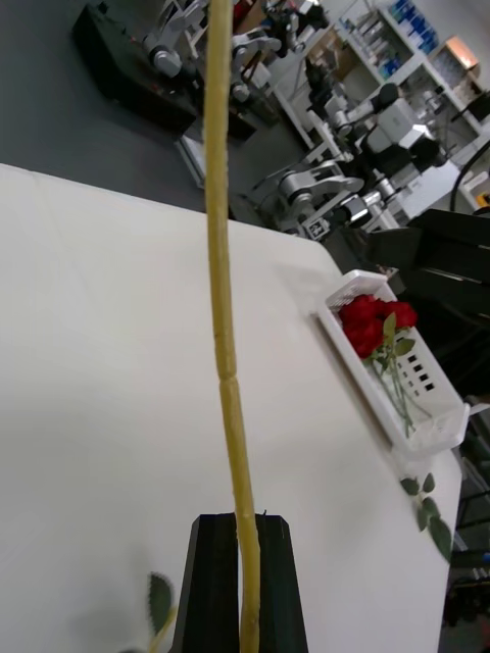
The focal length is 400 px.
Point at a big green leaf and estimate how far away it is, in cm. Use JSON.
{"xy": [160, 593], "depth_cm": 26.6}
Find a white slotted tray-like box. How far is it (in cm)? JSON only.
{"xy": [448, 420], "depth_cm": 83.1}
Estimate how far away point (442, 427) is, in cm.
81.4
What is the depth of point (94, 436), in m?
0.325
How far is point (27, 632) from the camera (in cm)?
22.9
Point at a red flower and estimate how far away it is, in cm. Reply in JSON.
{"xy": [364, 339], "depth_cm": 80.0}
